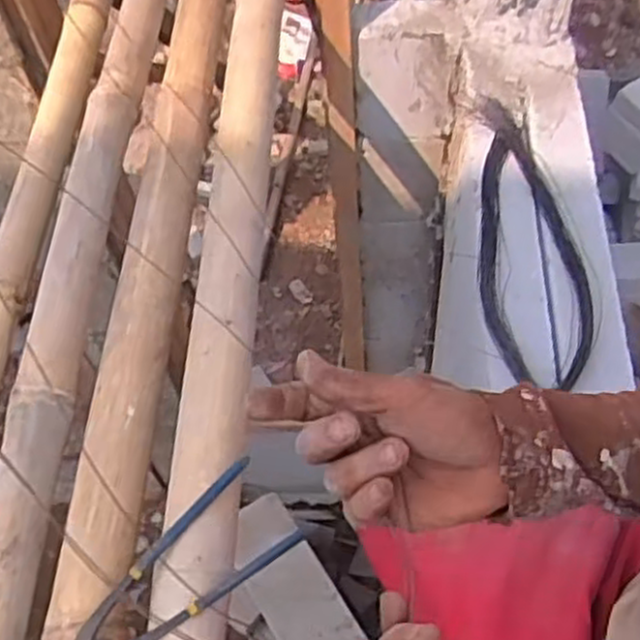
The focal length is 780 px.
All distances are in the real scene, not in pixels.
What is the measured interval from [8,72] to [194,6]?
0.319m

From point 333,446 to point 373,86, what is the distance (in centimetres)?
97.5

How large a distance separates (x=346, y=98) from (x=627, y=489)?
0.993m

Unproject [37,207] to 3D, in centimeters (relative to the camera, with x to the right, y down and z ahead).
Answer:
(-30.6, -12.0, 89.8)

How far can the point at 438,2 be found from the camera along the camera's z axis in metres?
1.187

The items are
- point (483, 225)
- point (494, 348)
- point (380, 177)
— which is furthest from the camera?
point (380, 177)

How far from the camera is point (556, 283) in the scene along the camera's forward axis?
85.9 centimetres

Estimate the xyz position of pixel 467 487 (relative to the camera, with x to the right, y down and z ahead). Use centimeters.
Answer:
(7.4, 8.4, 38.0)

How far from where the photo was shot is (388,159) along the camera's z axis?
4.521ft

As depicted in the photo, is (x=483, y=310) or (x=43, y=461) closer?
(x=43, y=461)

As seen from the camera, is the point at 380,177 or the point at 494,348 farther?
the point at 380,177

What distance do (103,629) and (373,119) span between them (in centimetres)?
93.2

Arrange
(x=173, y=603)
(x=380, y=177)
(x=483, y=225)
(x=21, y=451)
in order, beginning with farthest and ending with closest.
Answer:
1. (x=380, y=177)
2. (x=483, y=225)
3. (x=21, y=451)
4. (x=173, y=603)

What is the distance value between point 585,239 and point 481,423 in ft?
2.014

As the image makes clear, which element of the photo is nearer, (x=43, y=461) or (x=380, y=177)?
(x=43, y=461)

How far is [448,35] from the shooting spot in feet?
3.784

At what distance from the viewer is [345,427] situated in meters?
0.374

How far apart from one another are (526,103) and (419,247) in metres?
0.536

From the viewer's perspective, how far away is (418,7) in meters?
1.171

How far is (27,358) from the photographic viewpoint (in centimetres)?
75.6

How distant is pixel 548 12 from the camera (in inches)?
43.64

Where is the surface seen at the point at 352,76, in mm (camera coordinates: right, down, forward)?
(53, -372, 1235)

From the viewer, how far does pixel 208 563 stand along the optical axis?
24.56 inches
